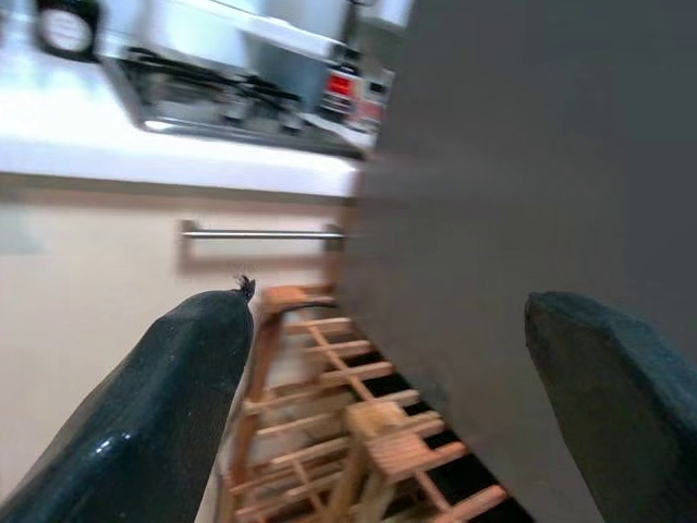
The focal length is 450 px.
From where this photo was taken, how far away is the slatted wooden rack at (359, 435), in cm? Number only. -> 36.9
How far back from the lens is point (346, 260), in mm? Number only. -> 521
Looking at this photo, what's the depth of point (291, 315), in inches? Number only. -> 20.8
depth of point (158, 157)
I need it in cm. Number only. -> 40.0
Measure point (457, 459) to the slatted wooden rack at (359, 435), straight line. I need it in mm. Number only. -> 91
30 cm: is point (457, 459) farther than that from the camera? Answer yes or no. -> yes
